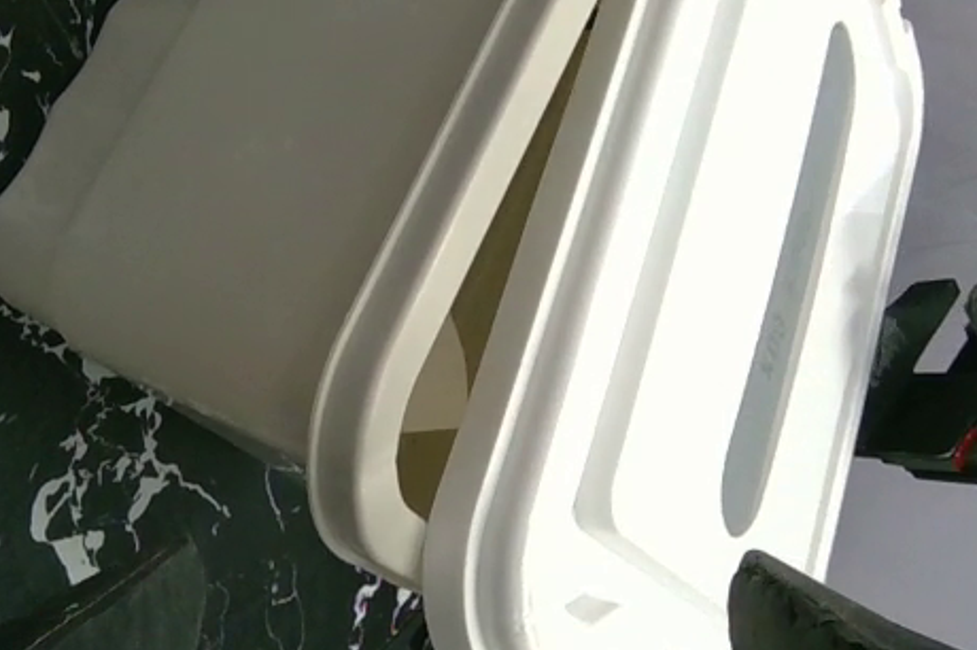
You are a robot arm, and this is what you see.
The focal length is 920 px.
In the left-right direction, how far is the white bin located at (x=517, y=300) from the fingers? Reply in plain English.
1.1 centimeters right, approximately.

Forward distance along the approach axis, fingertips to the white bin? Reply in plain English.
Approx. 4.9 centimeters.

Fingertips: closer than 13 centimeters to the white storage box lid? Answer yes or no.
yes

